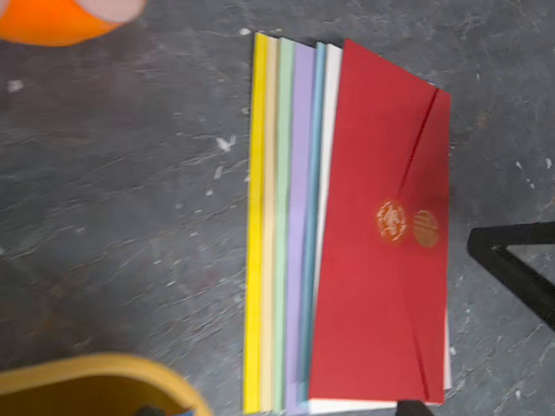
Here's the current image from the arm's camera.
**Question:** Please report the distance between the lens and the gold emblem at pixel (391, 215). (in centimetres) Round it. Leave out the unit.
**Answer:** 29

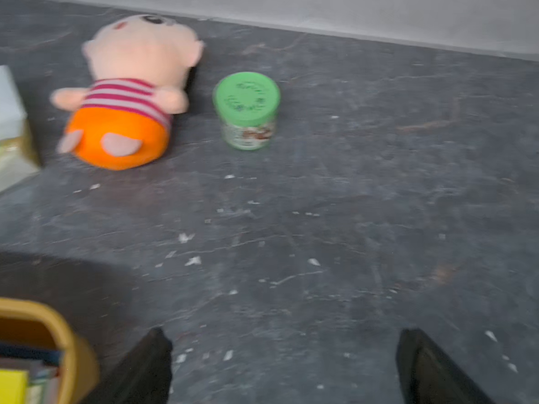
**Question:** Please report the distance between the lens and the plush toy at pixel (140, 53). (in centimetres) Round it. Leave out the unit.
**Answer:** 30

